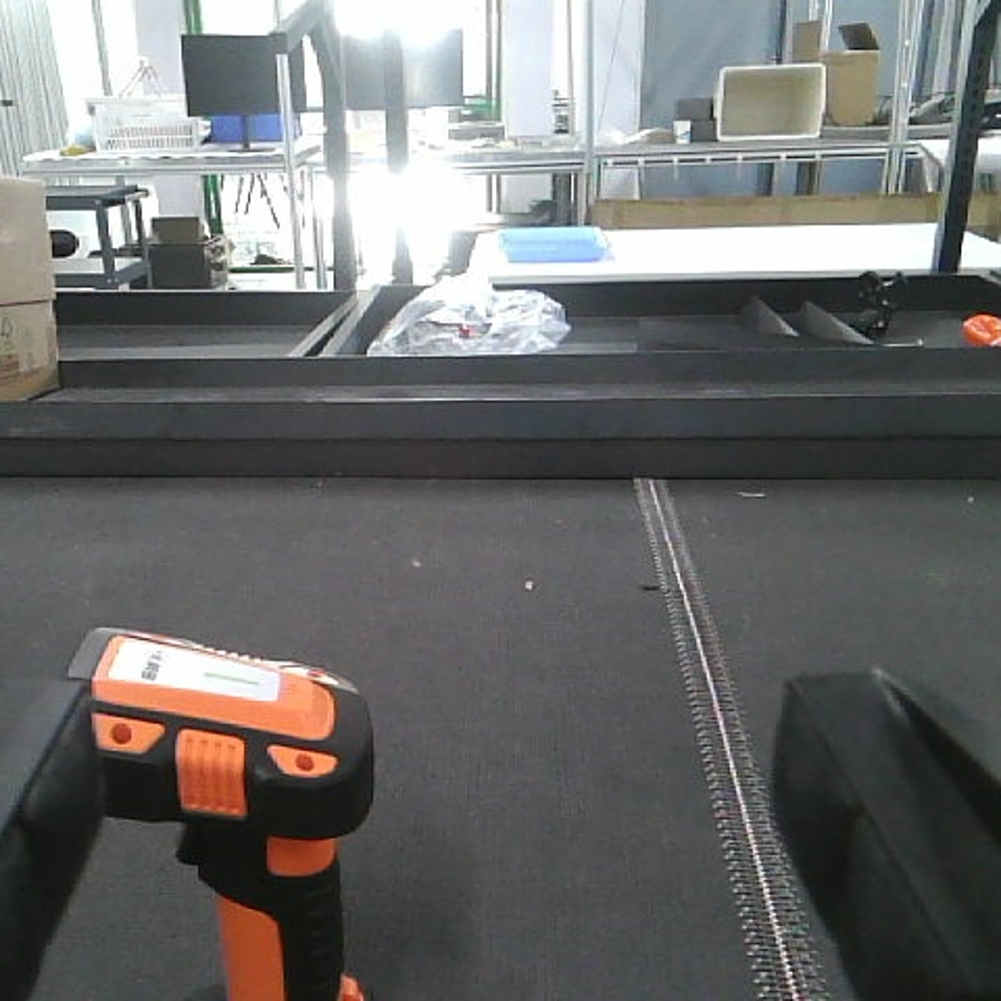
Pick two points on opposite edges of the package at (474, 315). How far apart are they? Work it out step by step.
Real size ≈ 28.4 cm
Edges: (394, 317), (563, 313)
Apparent size = √((563 - 394)² + (317 - 313)²) = 169 px
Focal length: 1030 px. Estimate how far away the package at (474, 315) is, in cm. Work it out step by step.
Distance from the camera = focal length × real size / apparent size = 1030 × 28.4 / 169 = 173.1 cm
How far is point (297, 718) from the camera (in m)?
0.343
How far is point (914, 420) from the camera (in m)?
0.903
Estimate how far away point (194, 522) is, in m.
0.897
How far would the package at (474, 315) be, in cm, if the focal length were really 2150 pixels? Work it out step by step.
Distance from the camera = focal length × real size / apparent size = 2150 × 28.4 / 169 = 361.3 cm
